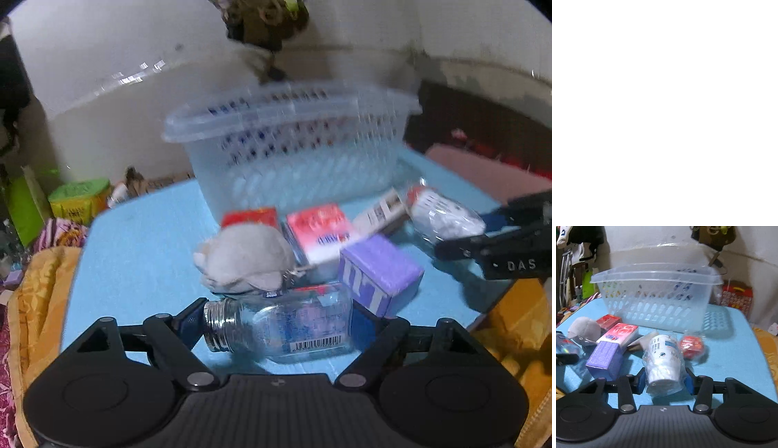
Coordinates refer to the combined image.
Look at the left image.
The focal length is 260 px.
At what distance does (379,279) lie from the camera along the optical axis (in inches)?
6.26

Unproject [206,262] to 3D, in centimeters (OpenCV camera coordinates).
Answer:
(-4.8, 1.2, 17.5)

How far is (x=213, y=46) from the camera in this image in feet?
2.41

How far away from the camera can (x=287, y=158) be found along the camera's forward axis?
238mm

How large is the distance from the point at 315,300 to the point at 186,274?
0.15 meters

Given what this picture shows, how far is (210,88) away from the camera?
2.751 ft

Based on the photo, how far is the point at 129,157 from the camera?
2.900 ft

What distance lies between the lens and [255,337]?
12.0 cm

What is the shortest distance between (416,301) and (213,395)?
0.600 ft

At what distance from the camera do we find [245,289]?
15.6 centimetres

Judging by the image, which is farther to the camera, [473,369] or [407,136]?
[407,136]

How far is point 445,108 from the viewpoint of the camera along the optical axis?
898 mm

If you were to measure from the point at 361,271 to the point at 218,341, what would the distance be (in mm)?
105

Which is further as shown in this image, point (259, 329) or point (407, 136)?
point (407, 136)

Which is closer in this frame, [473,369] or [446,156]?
[473,369]

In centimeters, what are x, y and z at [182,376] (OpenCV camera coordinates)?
(-2.6, 3.6, 6.0)

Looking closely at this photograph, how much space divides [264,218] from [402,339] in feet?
0.61
